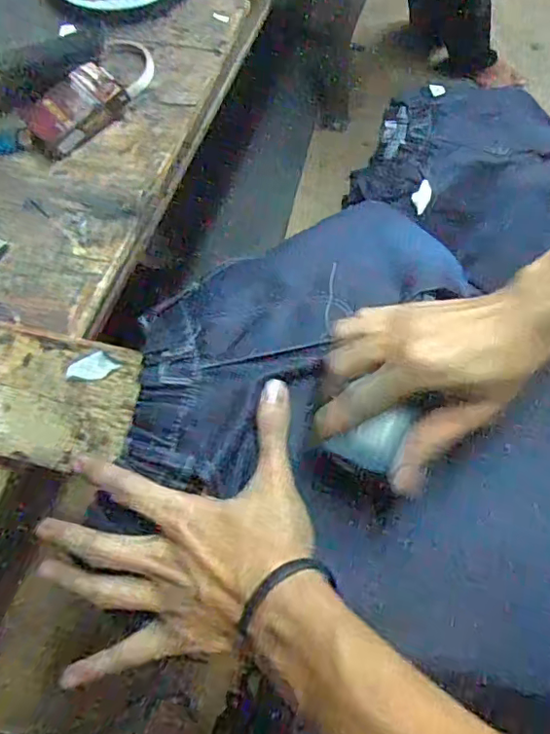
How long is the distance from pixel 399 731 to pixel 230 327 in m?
0.259

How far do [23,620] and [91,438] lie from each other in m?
0.112

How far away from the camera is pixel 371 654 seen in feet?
0.962

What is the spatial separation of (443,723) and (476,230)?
756mm

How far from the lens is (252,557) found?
1.165ft

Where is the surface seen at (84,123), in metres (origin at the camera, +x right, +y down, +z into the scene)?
(-0.190, -0.242, 0.524)

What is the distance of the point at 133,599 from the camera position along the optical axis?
1.246ft

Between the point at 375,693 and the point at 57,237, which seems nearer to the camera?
the point at 375,693

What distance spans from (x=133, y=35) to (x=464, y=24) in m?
1.318

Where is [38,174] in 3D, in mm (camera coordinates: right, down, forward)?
(-234, -193, 539)

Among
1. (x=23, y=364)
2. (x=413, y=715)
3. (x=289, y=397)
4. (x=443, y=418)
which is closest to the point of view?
(x=413, y=715)

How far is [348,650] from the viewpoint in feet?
0.963

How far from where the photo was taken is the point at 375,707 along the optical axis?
0.269 meters

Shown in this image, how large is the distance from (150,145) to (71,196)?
0.089 meters

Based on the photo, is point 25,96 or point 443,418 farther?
point 25,96

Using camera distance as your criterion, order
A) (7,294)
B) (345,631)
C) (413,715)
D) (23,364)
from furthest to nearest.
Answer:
(7,294) > (23,364) > (345,631) > (413,715)

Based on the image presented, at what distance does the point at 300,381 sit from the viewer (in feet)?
1.313

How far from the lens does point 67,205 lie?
524 millimetres

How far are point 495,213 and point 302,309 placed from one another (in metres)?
0.588

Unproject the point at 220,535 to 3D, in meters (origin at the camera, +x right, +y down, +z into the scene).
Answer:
(-0.030, 0.095, 0.365)

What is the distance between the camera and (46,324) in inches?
19.19

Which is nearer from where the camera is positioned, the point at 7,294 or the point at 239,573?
the point at 239,573

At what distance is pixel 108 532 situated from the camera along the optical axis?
396mm
